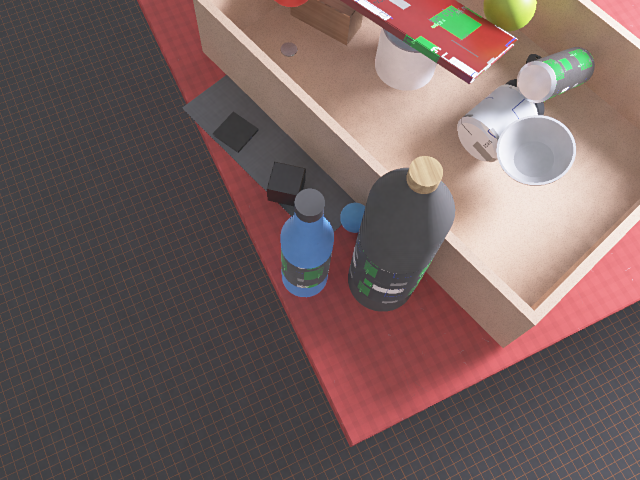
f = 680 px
The Euclidean distance from the bottle @ (306, 246) to the ball @ (352, 217) measures 163 mm.
The range from the camera to the ball @ (352, 217) is 872 mm.
Measured from the camera, the bottle @ (306, 246) is 723 mm away.
The tile @ (235, 132) has a depth from the camera of 946 mm.
As the crow flies, the tile @ (235, 132) to the jar @ (494, 120) is 353 mm.
The jar @ (494, 120) sits 888 mm from the camera.
The spot at (384, 474) lies at roughly 1434 mm from the camera.
